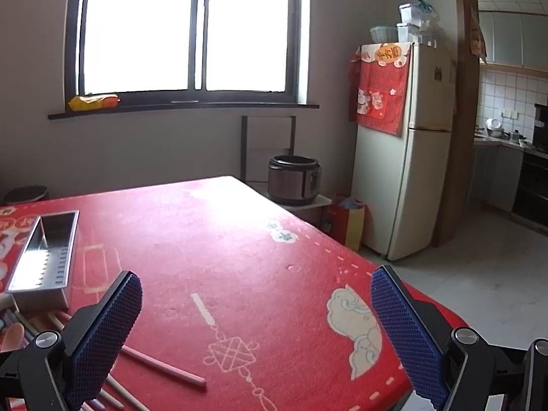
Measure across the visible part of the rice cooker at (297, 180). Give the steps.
True size: about 26.9 cm
Edge pixels: (267, 179), (320, 181)
Size in the image = sqrt((320 - 267)^2 + (181 - 179)^2) = 53 px
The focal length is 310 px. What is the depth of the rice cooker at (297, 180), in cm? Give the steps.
Depth = focal length * true size / size in the image = 310 * 26.9 / 53 = 157.3 cm
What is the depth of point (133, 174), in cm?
152.2
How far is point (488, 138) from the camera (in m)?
2.695
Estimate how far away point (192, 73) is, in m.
1.648
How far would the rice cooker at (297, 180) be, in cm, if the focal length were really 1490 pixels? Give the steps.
Depth = focal length * true size / size in the image = 1490 * 26.9 / 53 = 756.2 cm
